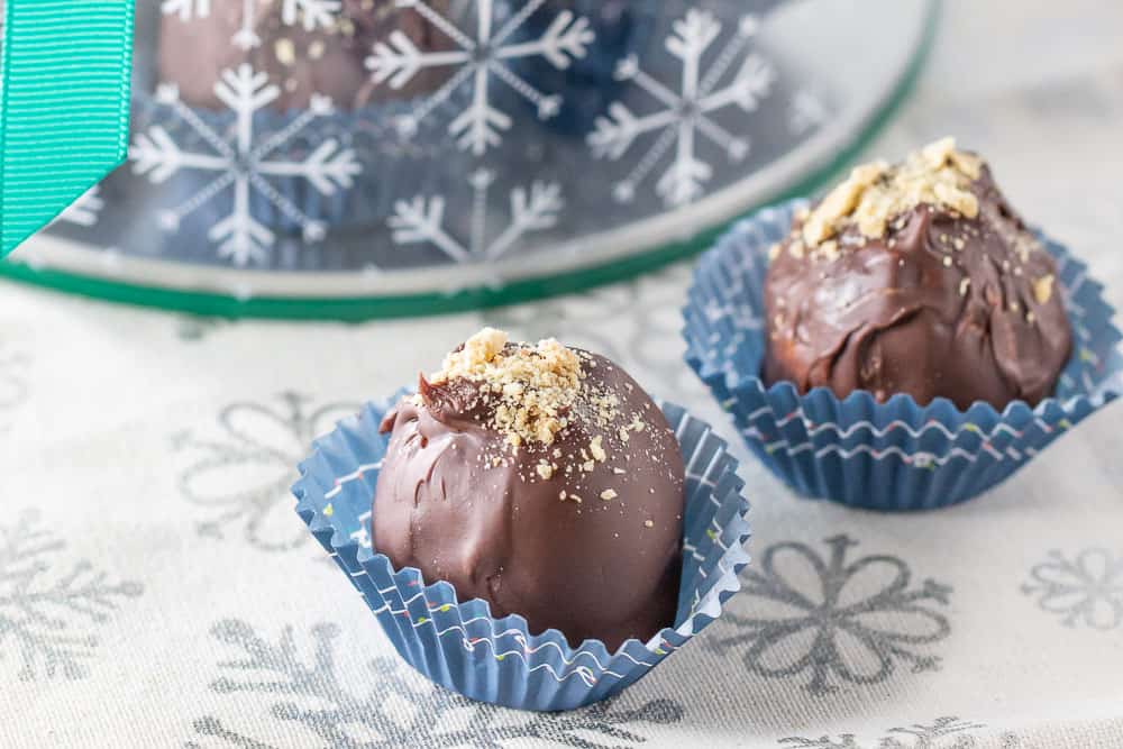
- Does a 2 cm opening suffice to grasp the cookie butter truffle located at [538, 489] across its width? (Y/N)
- N
- Can you estimate how wide the blue paper cupcake liner located at [509, 640] actually is? I need it in centimetres.
- 4.2 cm
- Give me the depth of the blue paper cupcake liner located at [509, 640]. I need it in centimetres.
- 22.4 cm
- Using depth, how far is the blue paper cupcake liner located at [509, 640] from the cookie butter truffle located at [538, 489]? I need it in centimetres.
- 1.5 cm
